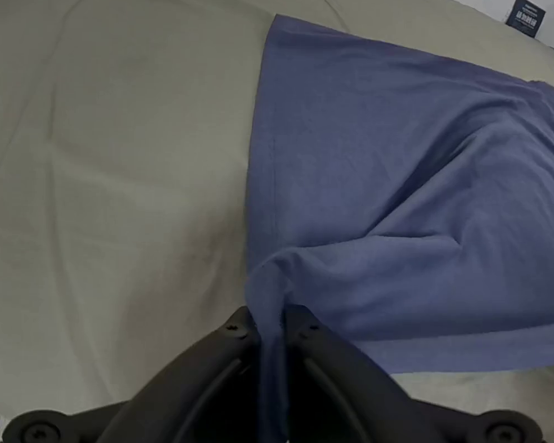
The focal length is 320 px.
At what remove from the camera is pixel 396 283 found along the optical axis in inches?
7.57

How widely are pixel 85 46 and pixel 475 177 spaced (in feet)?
1.49

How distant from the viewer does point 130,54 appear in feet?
0.97

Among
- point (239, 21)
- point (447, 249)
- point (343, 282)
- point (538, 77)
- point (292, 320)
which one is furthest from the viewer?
point (538, 77)

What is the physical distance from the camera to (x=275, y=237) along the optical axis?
0.21 metres

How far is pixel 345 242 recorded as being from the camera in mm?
198

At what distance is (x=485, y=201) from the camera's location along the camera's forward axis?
0.24 m

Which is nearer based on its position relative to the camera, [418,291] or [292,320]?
[292,320]

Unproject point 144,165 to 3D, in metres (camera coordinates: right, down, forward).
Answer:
(-0.103, -0.041, 0.228)

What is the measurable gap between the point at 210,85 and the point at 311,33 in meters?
0.17

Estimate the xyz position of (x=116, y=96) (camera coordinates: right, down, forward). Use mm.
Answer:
(-154, -116, 260)

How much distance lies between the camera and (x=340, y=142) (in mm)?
261

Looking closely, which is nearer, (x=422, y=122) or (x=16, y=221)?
(x=16, y=221)

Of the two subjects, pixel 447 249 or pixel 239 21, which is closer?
pixel 447 249

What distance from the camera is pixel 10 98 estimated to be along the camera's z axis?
0.780ft

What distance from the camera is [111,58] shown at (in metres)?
0.29

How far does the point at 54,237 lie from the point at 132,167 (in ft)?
0.26

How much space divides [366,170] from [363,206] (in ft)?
0.12

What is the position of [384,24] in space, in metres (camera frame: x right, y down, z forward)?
(0.194, -0.338, 0.457)

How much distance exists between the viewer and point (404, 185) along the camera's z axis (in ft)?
0.80

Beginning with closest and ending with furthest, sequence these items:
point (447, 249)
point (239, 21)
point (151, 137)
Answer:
point (447, 249)
point (151, 137)
point (239, 21)

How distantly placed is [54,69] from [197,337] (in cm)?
32.4

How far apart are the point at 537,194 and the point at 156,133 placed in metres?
0.37
